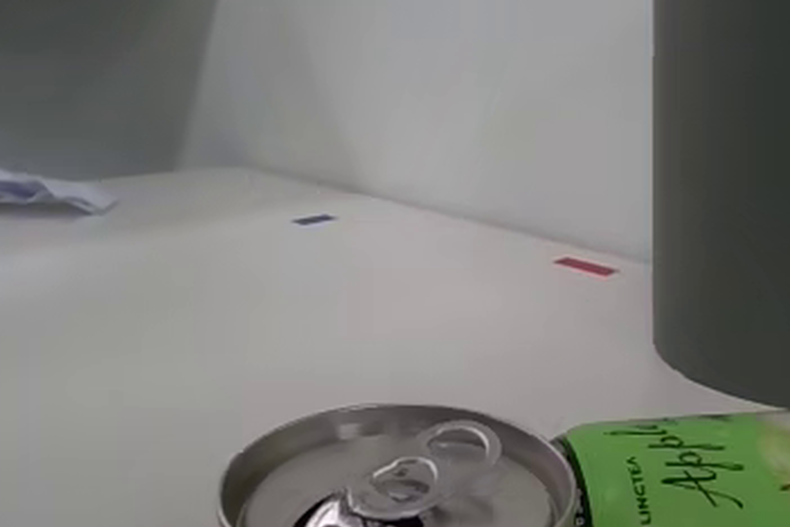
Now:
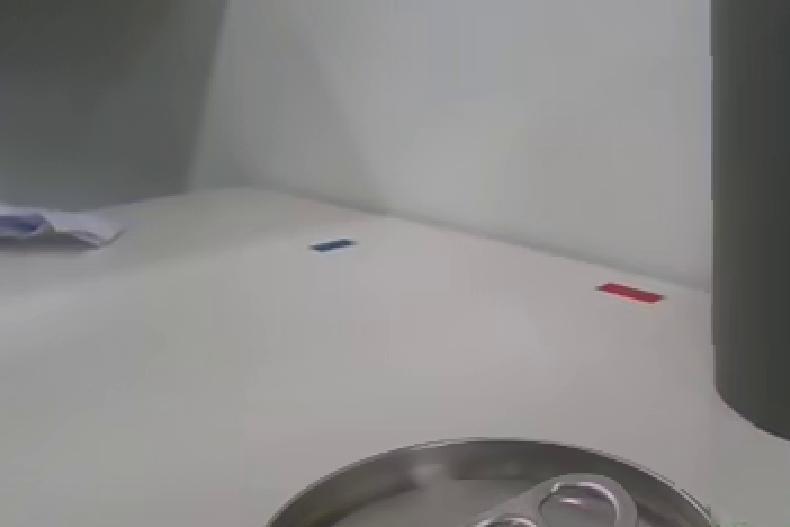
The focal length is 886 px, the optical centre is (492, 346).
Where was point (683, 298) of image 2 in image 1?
[634, 272]
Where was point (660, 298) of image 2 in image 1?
[613, 272]
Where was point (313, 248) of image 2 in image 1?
[295, 222]
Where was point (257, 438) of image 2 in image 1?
[237, 373]
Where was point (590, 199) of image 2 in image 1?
[555, 181]
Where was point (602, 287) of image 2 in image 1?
[559, 261]
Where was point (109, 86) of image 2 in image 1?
[104, 67]
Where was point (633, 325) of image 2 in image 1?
[586, 293]
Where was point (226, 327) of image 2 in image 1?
[211, 284]
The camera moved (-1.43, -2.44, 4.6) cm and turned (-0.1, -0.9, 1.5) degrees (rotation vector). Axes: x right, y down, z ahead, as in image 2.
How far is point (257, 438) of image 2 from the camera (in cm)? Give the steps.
Same point in image 1: (237, 373)
Lens distortion: small
Without the rotation = (237, 373) rotated by (0.1, 0.9, -1.5) degrees = (253, 378)
Parallax in y = 378 - 438 = -60 px
Pixels from centre = 378 - 346 = 32 px
Depth = (focal length * move down - pixels from centre * move ahead) / parallax = (886 * (-2.44) - 32 * 4.6) / (-60) = (-2161.84 - 147.2) / (-60) = -2309.04 / (-60) = 38.5 cm
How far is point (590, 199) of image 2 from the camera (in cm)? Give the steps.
Same point in image 1: (555, 181)
Lens distortion: small
Without the rotation = (555, 181) rotated by (0.1, 0.9, -1.5) degrees = (565, 177)
Parallax in x = 565 - 590 = -25 px
Pixels from centre = 565 - 492 = 73 px
Depth = (focal length * move right - pixels from centre * move ahead) / parallax = (886 * (-1.43) - 73 * 4.6) / (-25) = (-1266.98 - 335.8) / (-25) = -1602.78 / (-25) = 64.1 cm
